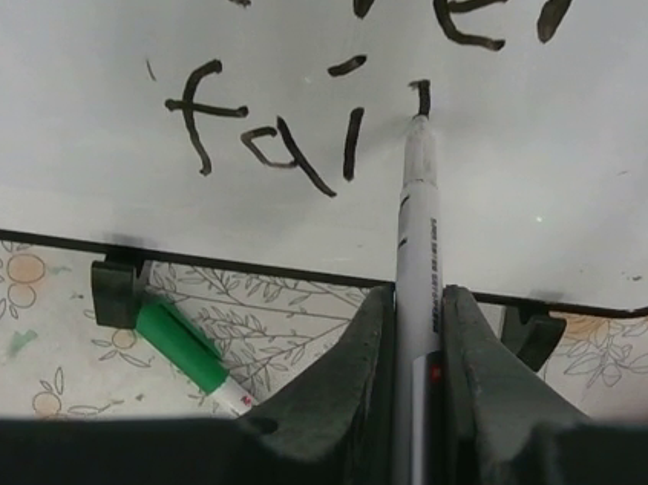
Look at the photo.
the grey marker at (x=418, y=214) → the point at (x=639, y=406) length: 18.8cm
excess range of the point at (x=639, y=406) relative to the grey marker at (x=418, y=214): 12.6cm
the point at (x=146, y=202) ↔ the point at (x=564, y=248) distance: 13.7cm
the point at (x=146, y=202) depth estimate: 21.7cm
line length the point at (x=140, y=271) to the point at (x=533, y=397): 18.0cm
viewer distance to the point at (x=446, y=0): 14.8cm
